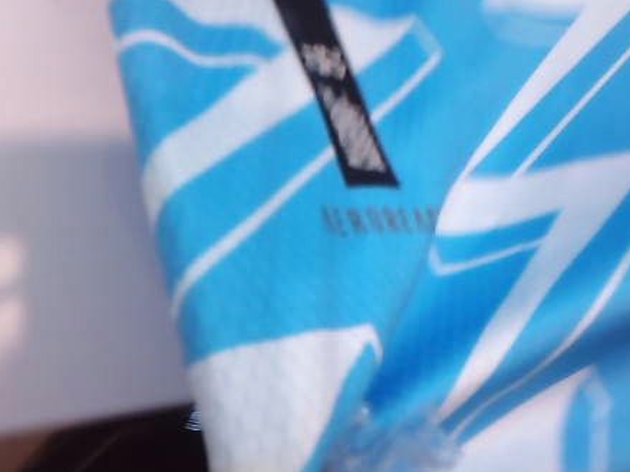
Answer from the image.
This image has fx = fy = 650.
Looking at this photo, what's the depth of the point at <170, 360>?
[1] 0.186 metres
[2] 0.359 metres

[1] 0.186 metres

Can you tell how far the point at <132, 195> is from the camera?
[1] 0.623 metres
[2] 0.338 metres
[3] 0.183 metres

[3] 0.183 metres

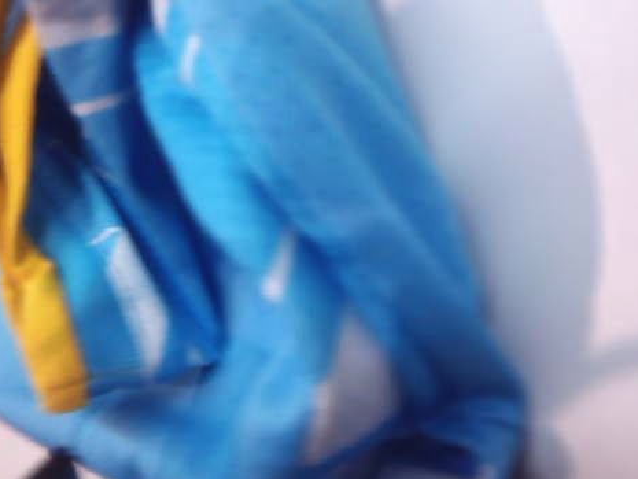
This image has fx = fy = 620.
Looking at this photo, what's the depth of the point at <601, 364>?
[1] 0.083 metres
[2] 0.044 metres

[1] 0.083 metres

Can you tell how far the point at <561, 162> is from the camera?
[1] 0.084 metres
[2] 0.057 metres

[1] 0.084 metres

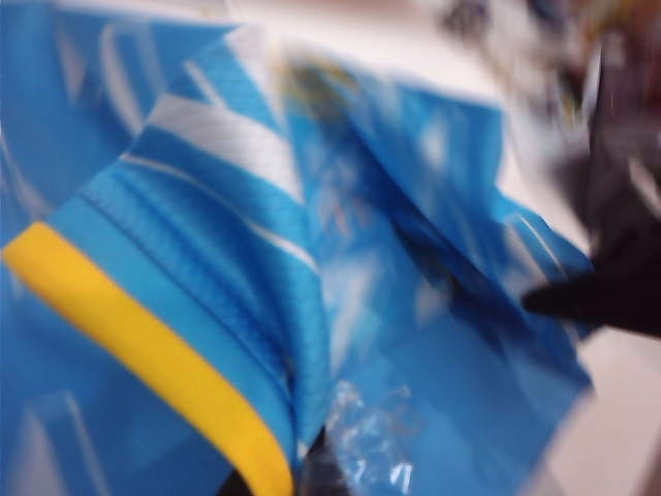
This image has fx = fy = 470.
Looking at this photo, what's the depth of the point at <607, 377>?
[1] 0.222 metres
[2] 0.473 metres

[2] 0.473 metres

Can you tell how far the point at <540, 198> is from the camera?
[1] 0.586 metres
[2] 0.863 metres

[1] 0.586 metres

